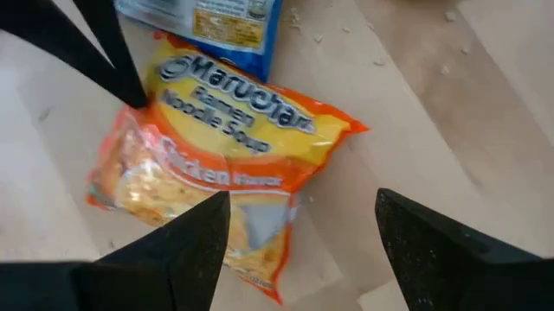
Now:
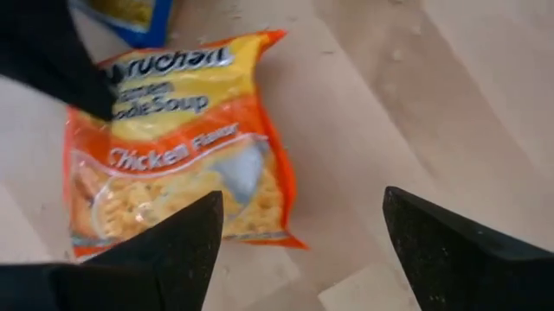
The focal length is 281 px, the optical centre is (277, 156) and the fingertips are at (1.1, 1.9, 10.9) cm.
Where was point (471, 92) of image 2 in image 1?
[518, 108]
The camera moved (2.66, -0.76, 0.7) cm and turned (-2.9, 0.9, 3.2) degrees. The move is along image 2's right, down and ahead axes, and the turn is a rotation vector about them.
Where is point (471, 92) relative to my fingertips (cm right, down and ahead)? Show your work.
In image 1: (518, 108)
Lens distortion: small
Without the rotation = (518, 108) rotated by (2.9, -0.9, -3.2) degrees = (510, 81)
Shift in x = 510 − 471 = 39 px
Pixels from centre = 510 − 277 = 233 px
Depth = (focal length × move right − pixels from centre × move ahead) ÷ shift = (281 × 2.66 − 233 × 0.7) ÷ 39 = (747.46 − 163.1) ÷ 39 = 584.36 ÷ 39 = 15.0 cm
Right of the camera = (x − centre x) × depth ÷ focal length = (471 − 277) × 15.0 ÷ 281 = 10.4 cm
Down from the camera = (y − centre y) × depth ÷ focal length = (92 − 156) × 15.0 ÷ 281 = -3.4 cm
Offset = (right, down, depth) − fingertips = (10.4, -3.4, 15.0) − (1.1, 1.9, 10.9) = (9.3, -5.3, 4.1) cm
Between the fingers? no
